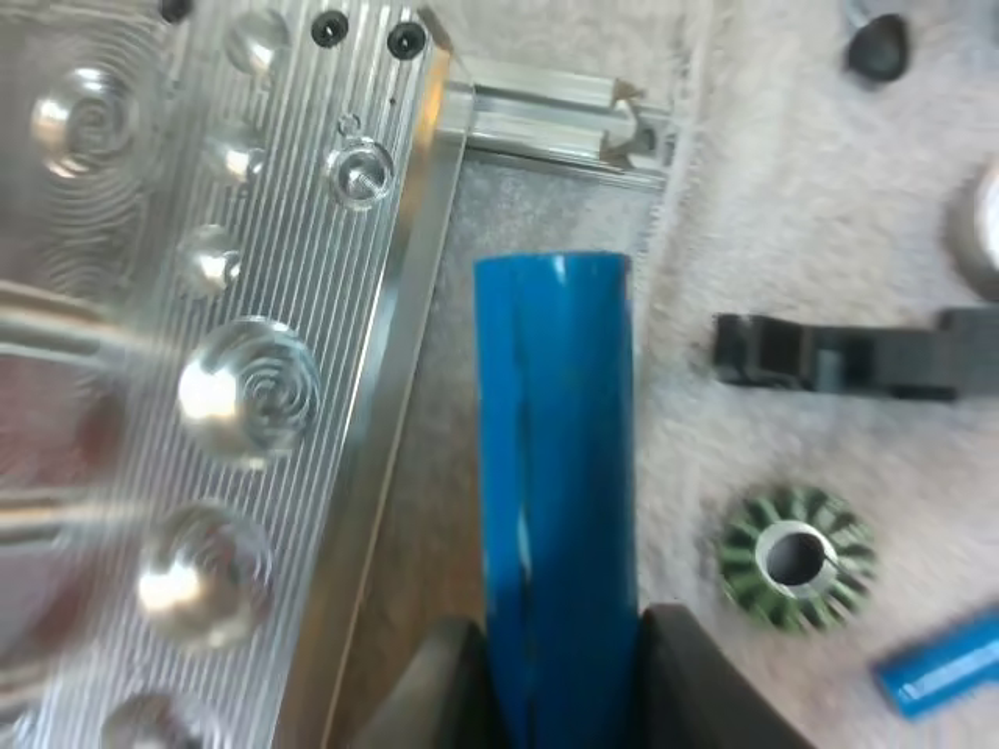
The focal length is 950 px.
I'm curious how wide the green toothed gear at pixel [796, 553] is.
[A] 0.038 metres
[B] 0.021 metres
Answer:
A
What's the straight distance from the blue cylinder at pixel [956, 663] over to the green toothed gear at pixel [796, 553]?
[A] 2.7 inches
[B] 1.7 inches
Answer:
A
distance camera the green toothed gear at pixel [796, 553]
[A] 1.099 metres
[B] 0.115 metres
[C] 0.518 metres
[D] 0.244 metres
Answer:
D
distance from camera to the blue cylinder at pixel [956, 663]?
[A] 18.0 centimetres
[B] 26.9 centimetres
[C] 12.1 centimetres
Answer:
B
